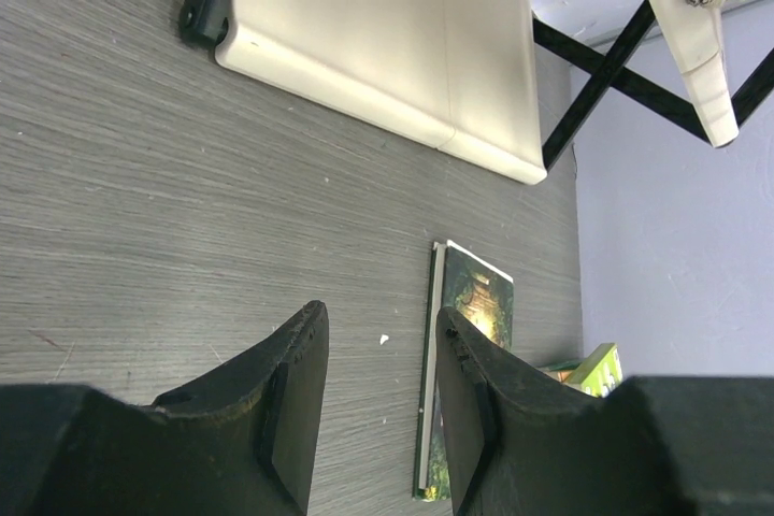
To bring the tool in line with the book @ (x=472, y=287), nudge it right.
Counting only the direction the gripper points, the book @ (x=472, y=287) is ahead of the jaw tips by 19.0 cm.
